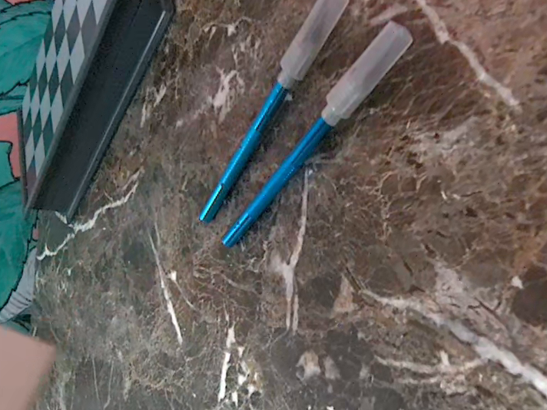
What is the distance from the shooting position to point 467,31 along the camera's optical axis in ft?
0.580

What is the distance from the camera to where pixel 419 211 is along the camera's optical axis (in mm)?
184

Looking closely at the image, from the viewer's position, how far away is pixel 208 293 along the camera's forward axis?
0.307 m

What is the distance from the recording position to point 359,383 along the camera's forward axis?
0.657 ft

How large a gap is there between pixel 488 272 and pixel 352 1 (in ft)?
0.427

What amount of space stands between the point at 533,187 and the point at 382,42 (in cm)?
7.9

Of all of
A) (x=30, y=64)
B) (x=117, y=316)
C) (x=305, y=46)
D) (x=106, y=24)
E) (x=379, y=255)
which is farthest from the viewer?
(x=30, y=64)

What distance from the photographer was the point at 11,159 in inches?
26.51

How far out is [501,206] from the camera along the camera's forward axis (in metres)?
0.157

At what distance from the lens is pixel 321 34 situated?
0.236 m

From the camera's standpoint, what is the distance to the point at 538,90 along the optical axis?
15.1 cm

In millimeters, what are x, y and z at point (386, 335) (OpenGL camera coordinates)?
(44, -47, -191)

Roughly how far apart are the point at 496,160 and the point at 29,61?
0.651 metres

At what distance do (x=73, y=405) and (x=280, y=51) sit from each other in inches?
14.41

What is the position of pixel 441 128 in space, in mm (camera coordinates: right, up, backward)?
(61, 25, -181)

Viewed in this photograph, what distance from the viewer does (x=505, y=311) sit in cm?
15.1

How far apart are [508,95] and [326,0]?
0.098 m

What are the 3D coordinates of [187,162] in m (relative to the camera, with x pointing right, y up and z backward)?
(-0.051, 0.024, -0.346)

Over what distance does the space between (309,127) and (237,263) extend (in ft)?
0.272

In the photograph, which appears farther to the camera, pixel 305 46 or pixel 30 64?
pixel 30 64

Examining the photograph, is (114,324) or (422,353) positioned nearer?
(422,353)

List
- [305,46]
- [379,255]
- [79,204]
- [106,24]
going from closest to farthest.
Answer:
[379,255], [305,46], [106,24], [79,204]

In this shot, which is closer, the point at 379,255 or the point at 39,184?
the point at 379,255
